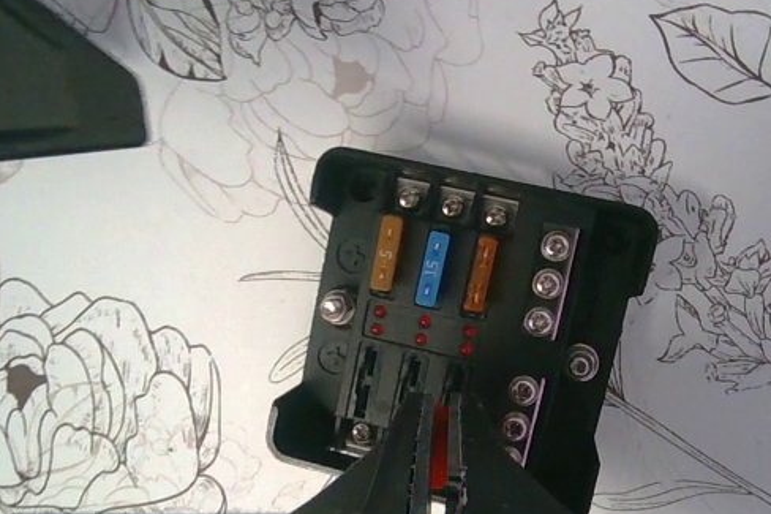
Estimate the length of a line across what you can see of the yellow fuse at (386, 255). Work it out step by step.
Actual span ≈ 2.0 cm
Edges: (380, 292), (393, 216)
Span in pixels = √((393 − 380)² + (292 − 216)²) = 77 px
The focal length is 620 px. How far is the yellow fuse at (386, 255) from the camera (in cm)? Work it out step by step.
Depth = focal length × actual span ÷ span in pixels = 620 × 2.0 ÷ 77 = 16.1 cm
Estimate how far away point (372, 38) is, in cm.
18.7
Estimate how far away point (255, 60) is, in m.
0.193
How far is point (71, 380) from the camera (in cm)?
21.3
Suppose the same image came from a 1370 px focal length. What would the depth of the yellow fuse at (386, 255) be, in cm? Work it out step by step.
Depth = focal length × actual span ÷ span in pixels = 1370 × 2.0 ÷ 77 = 35.6 cm
